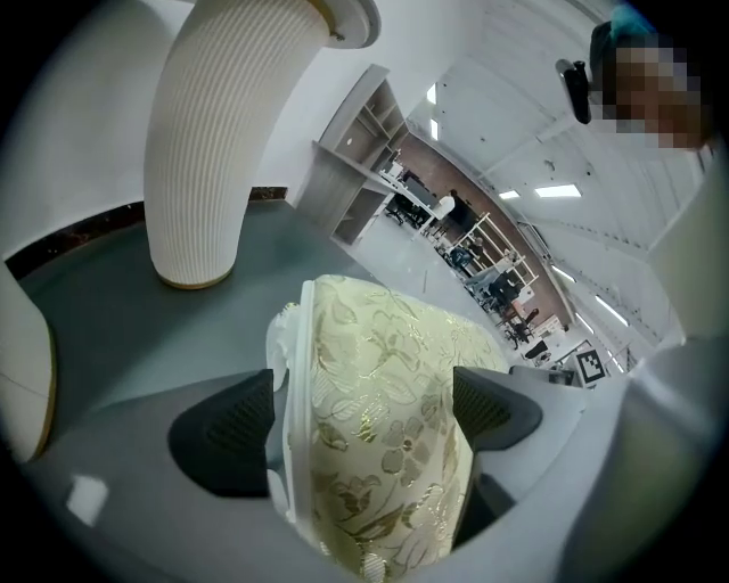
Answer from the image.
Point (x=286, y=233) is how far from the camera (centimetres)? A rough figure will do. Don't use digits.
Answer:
eighty-two centimetres
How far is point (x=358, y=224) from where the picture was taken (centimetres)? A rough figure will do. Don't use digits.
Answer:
one hundred sixty-three centimetres
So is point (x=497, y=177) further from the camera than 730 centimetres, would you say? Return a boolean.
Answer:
false
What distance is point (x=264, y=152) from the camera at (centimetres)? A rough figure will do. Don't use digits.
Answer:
sixty-five centimetres
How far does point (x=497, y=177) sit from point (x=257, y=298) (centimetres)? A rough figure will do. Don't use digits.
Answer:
five hundred seventy-one centimetres
